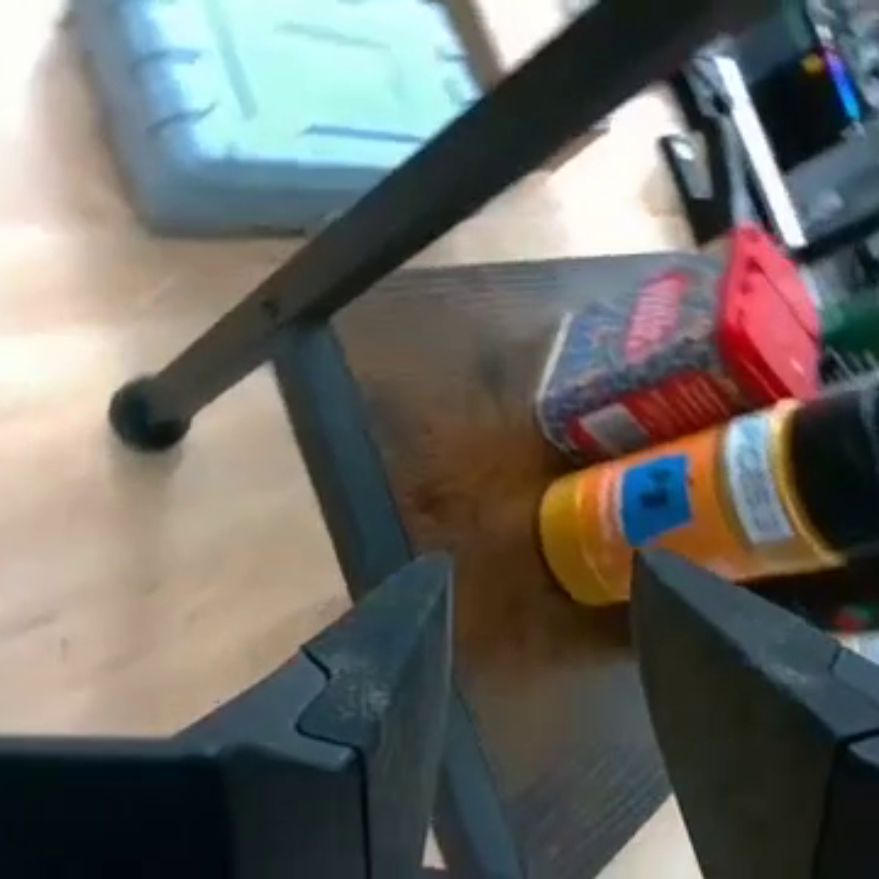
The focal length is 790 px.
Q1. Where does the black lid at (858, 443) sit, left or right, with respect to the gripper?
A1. Right, no doubt.

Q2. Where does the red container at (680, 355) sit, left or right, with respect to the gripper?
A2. Right, no doubt.

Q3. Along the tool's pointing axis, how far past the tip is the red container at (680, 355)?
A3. Roughly 14.0 centimetres.

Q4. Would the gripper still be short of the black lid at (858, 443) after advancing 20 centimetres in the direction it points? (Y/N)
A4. N

